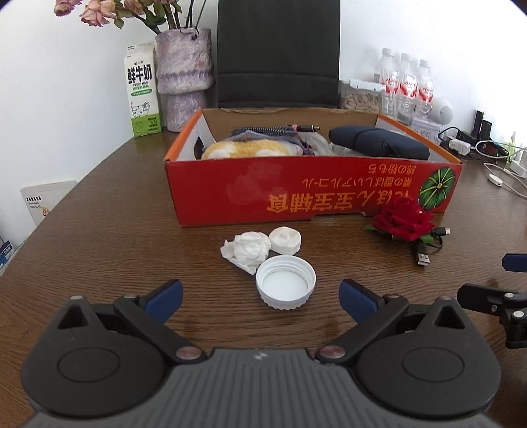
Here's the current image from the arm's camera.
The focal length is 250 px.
- Suppose the milk carton at (140, 68) moved straight down the image without any sideways drift. Would it end up in the left half of the frame?
- Yes
- Moving your eyes upward from the bottom of the picture, which do you hit first: the white bottle cap at (286, 280) or the yellow plush toy?
- The white bottle cap
